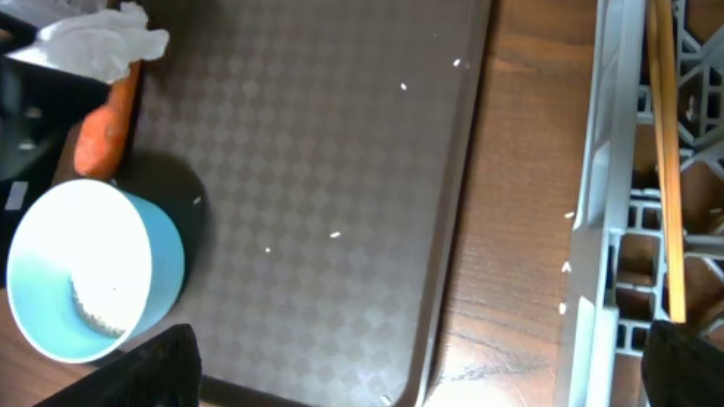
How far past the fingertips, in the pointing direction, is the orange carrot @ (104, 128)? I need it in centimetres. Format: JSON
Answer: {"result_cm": 26.4}
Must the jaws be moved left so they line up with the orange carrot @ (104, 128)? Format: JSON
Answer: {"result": true}
